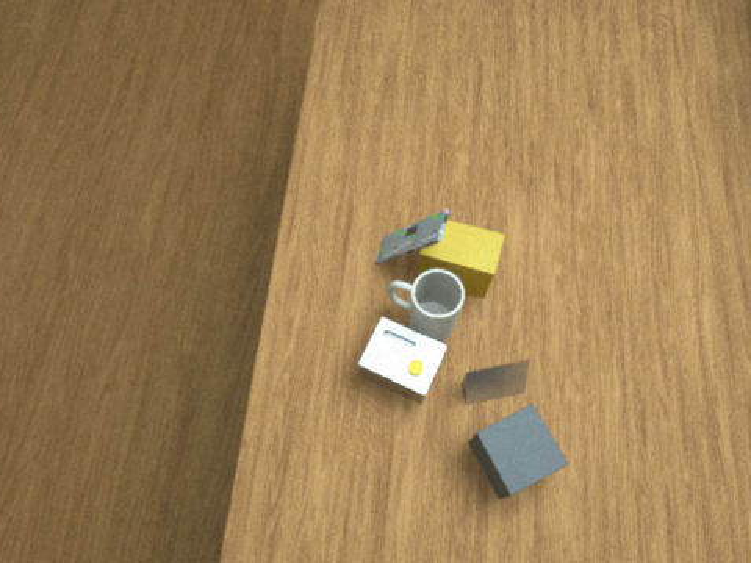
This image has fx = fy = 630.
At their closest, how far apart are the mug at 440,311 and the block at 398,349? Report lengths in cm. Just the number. 1
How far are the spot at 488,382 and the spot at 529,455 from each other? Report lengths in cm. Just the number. 11
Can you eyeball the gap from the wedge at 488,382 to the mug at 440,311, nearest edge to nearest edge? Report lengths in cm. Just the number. 6
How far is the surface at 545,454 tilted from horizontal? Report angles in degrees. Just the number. 0
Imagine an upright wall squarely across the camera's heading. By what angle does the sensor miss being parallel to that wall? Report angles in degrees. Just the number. 68
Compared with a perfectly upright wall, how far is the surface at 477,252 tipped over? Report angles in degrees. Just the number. 90
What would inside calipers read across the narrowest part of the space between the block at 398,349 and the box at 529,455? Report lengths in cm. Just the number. 8
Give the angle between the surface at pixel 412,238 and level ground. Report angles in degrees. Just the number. 57
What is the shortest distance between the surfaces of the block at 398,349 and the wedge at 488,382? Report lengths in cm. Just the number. 4
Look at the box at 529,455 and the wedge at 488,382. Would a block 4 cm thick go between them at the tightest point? no
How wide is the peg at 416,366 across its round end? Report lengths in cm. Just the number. 2
